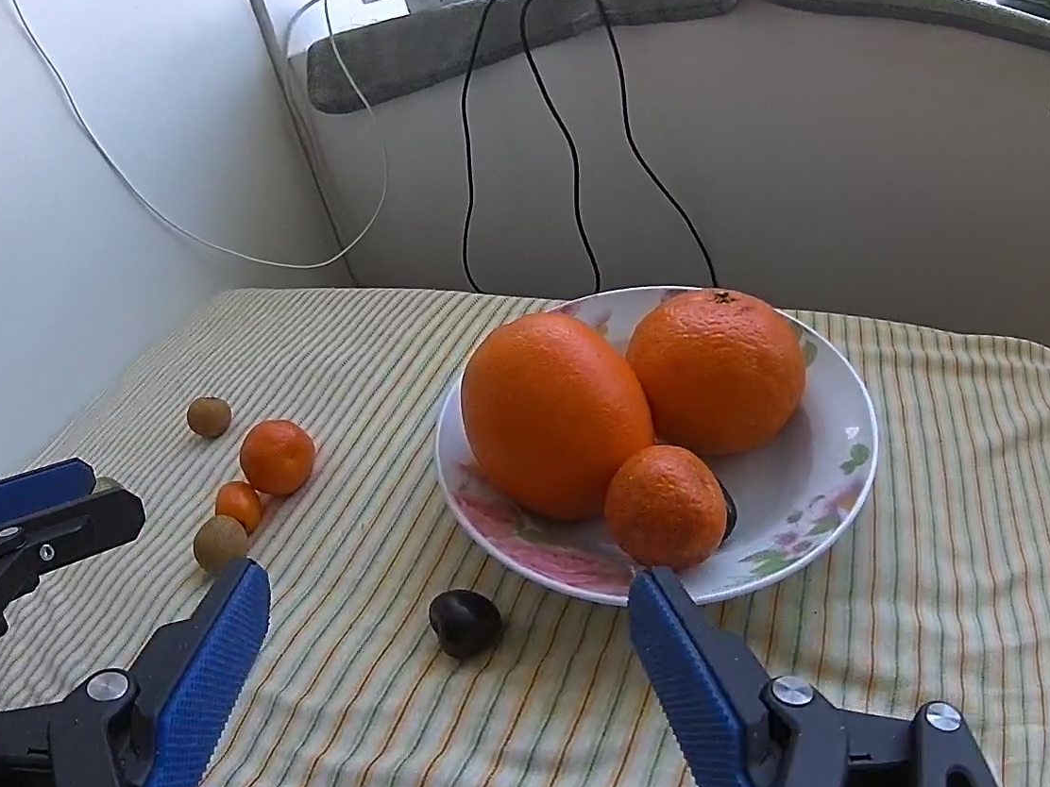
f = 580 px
Query: Teleop here, how wide is the dark plum so I can set the jaws?
a) 2.2 centimeters
b) 4.7 centimeters
Result: a
Query: Distance from camera: which is greater, the dark plum or the mandarin?
a) the mandarin
b) the dark plum
Result: b
Query: how far the dark plum at [465, 623] from the mandarin at [665, 505]
a) 15.4 centimeters
b) 31.0 centimeters
c) 7.6 centimeters
d) 62.7 centimeters
Result: c
Query: What's the depth of the floral plate in this frame?
a) 82.6 centimeters
b) 16.8 centimeters
c) 28.6 centimeters
d) 48.6 centimeters
Result: b
